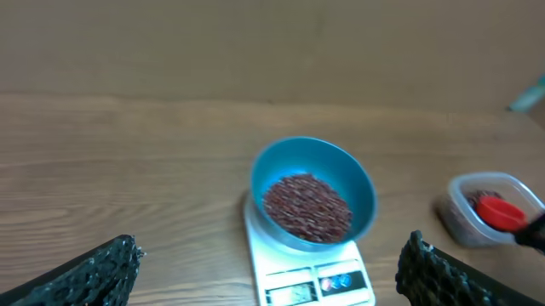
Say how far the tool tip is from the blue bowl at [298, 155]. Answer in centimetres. approx. 34.0 cm
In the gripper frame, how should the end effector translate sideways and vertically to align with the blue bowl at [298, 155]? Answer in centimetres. 3.9 cm right, 12.1 cm down
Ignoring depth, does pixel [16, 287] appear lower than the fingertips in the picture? yes
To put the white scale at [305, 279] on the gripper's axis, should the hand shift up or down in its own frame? down
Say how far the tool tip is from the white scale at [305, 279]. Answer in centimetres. approx. 30.0 cm
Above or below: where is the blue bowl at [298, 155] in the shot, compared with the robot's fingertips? above
